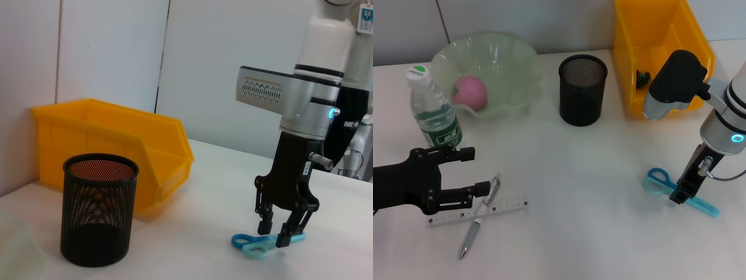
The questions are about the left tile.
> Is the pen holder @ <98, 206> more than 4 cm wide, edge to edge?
Yes
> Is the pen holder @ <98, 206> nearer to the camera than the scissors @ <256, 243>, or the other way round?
The pen holder
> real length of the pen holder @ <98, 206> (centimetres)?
12.9 cm
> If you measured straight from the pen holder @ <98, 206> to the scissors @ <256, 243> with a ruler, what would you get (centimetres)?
22.1 cm
